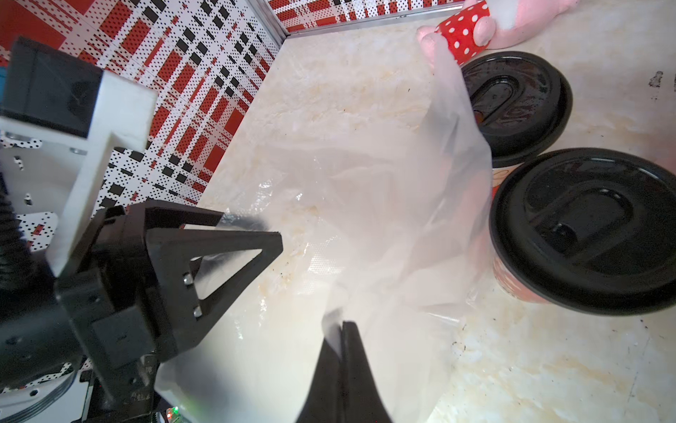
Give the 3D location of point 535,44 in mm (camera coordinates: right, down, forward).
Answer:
(300, -236, 356)

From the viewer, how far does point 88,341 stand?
0.111 meters

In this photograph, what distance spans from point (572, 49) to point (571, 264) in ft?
1.264

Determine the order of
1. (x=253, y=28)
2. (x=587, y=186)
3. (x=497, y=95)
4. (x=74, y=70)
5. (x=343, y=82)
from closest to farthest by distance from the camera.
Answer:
(x=74, y=70), (x=587, y=186), (x=497, y=95), (x=343, y=82), (x=253, y=28)

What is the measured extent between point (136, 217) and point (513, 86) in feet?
0.864

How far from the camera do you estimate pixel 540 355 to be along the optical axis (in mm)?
245

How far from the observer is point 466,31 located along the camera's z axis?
13.58 inches

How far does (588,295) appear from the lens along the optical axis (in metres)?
0.117

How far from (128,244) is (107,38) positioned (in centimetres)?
56.6

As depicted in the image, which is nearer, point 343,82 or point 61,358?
point 61,358

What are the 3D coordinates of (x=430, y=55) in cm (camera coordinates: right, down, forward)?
(14.1, -22.1, 36.0)

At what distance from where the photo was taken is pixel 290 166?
1.626 ft

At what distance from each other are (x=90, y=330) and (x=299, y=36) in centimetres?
76.2

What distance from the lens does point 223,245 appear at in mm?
146

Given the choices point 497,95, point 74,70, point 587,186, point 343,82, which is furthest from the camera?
point 343,82

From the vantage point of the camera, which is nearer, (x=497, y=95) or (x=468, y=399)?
(x=497, y=95)

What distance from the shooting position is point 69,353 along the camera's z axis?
0.120 m

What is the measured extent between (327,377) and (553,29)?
1.724 ft

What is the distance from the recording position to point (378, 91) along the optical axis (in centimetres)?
46.2

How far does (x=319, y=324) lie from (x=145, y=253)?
281mm

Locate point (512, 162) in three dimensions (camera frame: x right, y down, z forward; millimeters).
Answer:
(119, -31, 161)

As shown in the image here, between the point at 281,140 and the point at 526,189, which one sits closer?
the point at 526,189

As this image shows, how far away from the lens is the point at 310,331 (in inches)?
14.09
